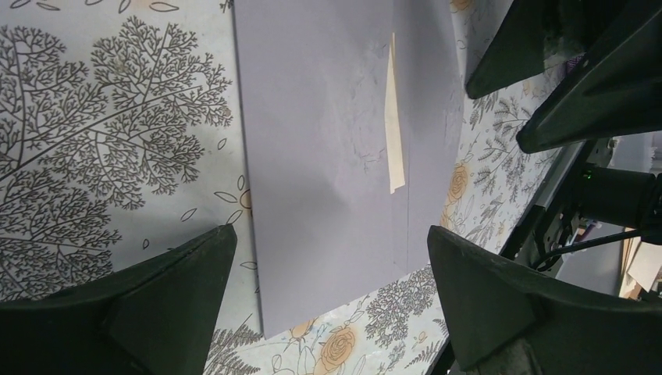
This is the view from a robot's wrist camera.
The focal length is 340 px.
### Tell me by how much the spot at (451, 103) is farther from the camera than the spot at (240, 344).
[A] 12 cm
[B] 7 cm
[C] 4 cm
B

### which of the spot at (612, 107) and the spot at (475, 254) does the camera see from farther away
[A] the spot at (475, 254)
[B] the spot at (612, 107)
B

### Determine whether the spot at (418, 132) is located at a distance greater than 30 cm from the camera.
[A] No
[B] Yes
A

